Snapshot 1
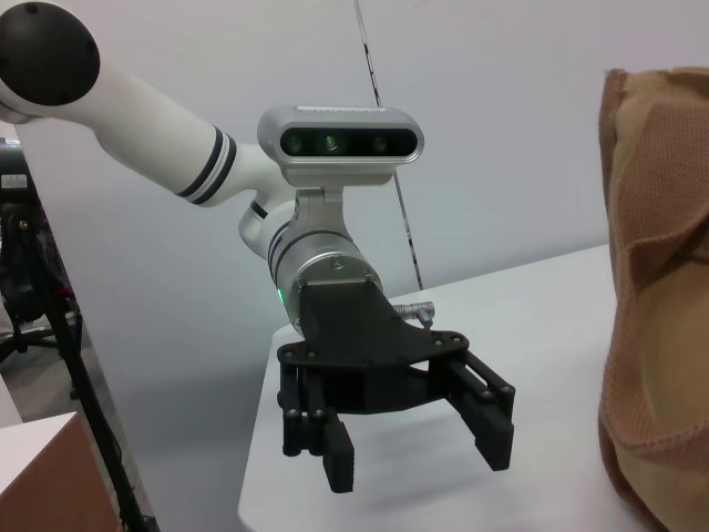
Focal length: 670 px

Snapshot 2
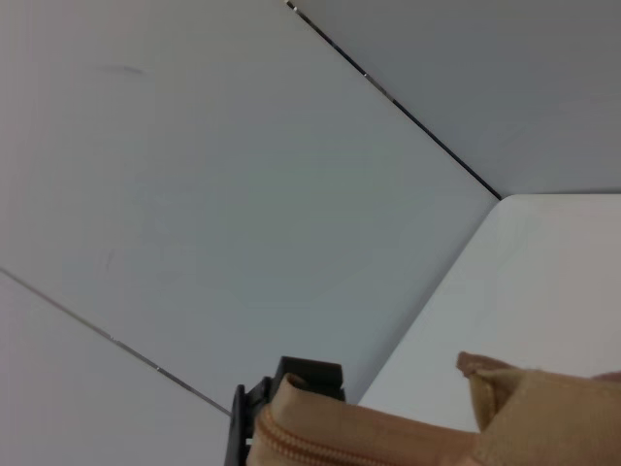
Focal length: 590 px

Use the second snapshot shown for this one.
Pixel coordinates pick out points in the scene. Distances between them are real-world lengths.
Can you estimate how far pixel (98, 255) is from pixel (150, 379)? 14.6 cm.
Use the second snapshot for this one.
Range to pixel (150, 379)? 64.3 cm.
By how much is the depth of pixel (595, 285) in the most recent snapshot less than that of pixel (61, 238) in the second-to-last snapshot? 29.6 cm.
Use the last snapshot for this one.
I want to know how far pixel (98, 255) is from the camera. 61.5 cm.
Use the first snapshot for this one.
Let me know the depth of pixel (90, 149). 78.4 cm.
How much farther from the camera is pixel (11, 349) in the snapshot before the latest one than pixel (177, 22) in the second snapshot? 231.7 cm.
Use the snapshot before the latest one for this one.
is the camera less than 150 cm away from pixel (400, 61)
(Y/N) Y.
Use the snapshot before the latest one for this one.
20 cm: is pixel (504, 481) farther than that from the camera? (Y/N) Y.
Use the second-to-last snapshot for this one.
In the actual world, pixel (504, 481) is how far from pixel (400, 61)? 52.4 cm.
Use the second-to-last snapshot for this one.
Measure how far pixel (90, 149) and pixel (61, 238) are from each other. 11.4 cm.
